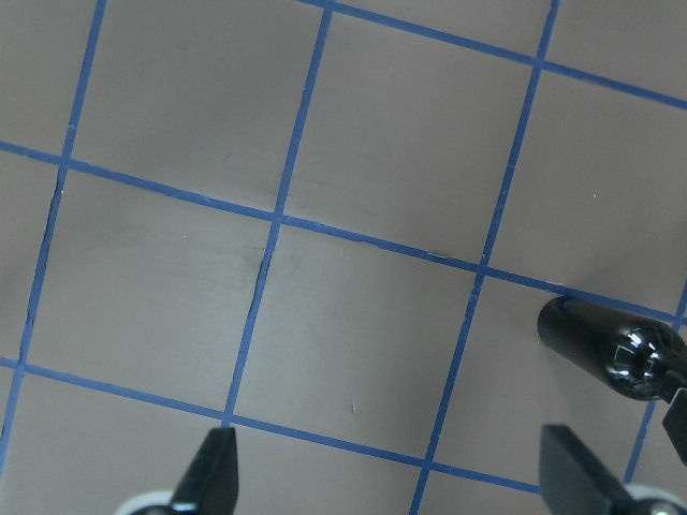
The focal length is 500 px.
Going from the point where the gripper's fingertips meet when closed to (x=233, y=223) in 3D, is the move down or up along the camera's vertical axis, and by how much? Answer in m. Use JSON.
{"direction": "up", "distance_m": 0.096}

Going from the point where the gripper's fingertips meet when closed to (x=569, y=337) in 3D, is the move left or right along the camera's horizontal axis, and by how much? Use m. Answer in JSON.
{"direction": "right", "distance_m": 0.211}

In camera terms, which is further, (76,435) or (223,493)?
(76,435)

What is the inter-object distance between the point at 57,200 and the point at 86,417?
9.85 inches

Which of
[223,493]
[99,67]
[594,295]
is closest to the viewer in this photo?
[223,493]

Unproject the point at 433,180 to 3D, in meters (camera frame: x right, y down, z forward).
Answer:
(0.096, -0.086, 0.561)

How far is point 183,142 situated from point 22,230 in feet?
0.673

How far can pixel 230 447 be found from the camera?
137mm

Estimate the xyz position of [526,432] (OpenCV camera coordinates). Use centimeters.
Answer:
(21.1, 20.8, 58.6)

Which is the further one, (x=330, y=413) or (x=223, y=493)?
(x=330, y=413)

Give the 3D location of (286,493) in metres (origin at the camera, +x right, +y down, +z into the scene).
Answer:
(-0.073, 0.278, 0.582)

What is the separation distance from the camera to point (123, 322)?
563 mm

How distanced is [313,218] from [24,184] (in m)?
0.323

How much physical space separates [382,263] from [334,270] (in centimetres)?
5.6

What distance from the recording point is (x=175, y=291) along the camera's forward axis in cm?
56.2

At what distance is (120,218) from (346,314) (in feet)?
0.902

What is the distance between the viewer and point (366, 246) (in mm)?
564

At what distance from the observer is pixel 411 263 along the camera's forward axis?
567mm

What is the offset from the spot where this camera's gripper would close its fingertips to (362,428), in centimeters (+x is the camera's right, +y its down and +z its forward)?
(0.5, 14.2, 41.9)

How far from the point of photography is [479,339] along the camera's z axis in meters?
0.576

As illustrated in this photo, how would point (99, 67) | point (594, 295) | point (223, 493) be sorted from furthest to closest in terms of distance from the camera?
point (594, 295), point (99, 67), point (223, 493)

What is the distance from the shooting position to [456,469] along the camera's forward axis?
58.6 centimetres

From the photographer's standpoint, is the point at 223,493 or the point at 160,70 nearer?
the point at 223,493

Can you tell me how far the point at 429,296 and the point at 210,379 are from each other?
26.9 cm

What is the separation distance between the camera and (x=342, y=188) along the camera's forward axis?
55.9 centimetres

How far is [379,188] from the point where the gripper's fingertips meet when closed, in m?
0.423

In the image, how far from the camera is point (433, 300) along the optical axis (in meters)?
0.571
